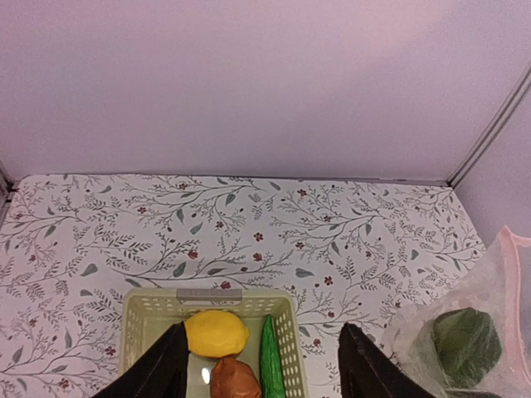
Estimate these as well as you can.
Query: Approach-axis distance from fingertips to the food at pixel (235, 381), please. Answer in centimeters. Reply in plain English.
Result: To be level with the food at pixel (235, 381), the gripper must still advance 9.7 centimeters.
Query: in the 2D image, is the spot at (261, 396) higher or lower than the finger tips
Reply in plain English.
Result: The spot at (261, 396) is lower in the 2D image.
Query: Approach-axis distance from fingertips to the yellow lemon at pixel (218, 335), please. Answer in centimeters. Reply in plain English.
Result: To be level with the yellow lemon at pixel (218, 335), the gripper must still advance 14.9 centimeters.
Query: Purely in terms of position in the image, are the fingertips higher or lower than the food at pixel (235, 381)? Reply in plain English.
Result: The fingertips are higher in the image.
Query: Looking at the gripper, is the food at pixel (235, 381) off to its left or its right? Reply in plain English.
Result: To center on the food at pixel (235, 381), the arm must translate left.
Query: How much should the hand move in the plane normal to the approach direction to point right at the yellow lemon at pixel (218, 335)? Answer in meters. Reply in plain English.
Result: The sideways and vertical offset from the gripper's axis to the yellow lemon at pixel (218, 335) is 0.055 meters left and 0.204 meters down.
